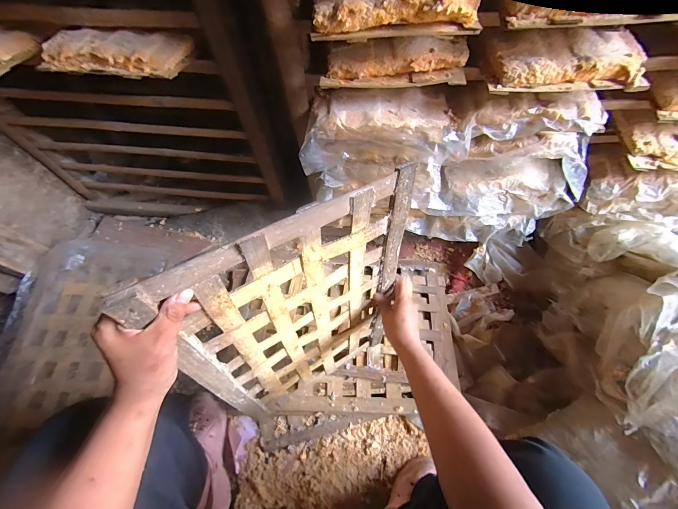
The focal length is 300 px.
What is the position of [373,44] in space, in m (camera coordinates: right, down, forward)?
(0.054, -0.324, 0.456)

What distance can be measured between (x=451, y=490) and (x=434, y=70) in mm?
564

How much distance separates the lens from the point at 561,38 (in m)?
0.442

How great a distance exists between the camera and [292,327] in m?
0.454

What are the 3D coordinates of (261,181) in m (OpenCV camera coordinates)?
(-0.211, -0.199, 0.805)

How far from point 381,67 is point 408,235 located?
0.545 metres

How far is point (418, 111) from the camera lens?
0.510 meters

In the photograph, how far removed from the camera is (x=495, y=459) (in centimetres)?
31.6

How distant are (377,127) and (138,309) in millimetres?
433

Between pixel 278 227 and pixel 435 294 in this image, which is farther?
pixel 435 294

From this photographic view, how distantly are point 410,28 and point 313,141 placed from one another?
21.4 cm

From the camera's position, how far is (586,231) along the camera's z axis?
27.83 inches

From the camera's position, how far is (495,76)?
1.456 ft

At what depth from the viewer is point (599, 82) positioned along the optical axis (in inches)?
17.05

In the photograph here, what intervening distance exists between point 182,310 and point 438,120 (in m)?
0.482

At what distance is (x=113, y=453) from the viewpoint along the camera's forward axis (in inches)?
10.29

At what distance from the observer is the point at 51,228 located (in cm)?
84.0

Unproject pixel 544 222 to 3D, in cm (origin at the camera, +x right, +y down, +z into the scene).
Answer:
(53.0, -8.2, 76.2)

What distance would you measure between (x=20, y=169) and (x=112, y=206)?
8.67 inches

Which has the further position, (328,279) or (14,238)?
(14,238)

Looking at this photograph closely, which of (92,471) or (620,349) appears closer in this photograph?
(92,471)

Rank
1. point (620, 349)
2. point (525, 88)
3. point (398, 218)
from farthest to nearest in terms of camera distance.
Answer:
point (620, 349), point (525, 88), point (398, 218)

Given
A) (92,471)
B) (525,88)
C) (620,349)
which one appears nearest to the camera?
(92,471)
